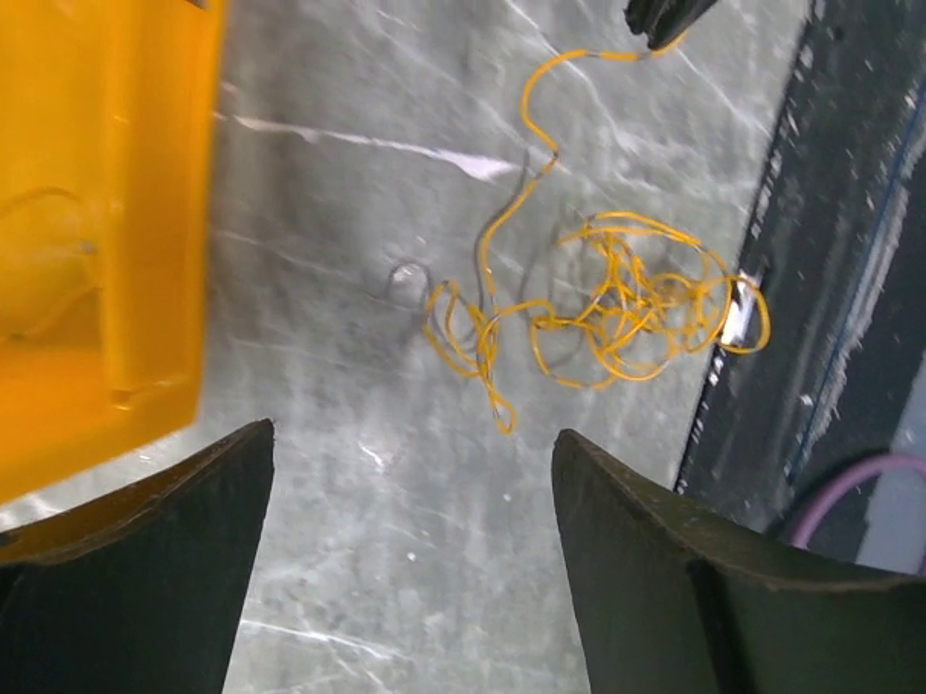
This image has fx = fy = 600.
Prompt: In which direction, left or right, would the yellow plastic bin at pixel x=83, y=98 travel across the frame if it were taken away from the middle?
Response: Left.

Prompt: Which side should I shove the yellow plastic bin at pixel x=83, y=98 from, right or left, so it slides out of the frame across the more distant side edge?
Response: Left.

